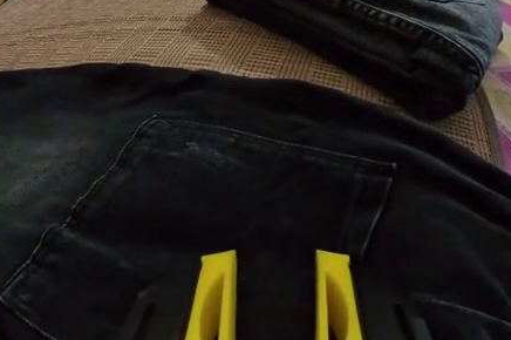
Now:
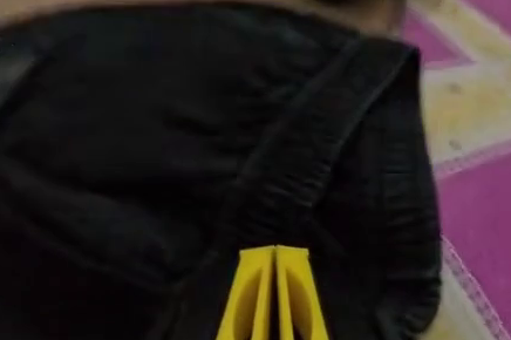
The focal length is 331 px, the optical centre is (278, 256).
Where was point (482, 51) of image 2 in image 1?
out of view
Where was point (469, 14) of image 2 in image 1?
out of view
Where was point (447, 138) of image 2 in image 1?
out of view
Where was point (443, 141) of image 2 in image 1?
out of view
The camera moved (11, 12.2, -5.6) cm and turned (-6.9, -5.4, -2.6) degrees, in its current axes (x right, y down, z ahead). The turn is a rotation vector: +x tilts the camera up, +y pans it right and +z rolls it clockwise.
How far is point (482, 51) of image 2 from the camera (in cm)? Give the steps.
Match in image 1: out of view, so can't triangulate
Estimated depth ≈ 28.1 cm
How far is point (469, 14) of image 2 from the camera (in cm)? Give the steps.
Match in image 1: out of view, so can't triangulate
Estimated depth ≈ 30.9 cm
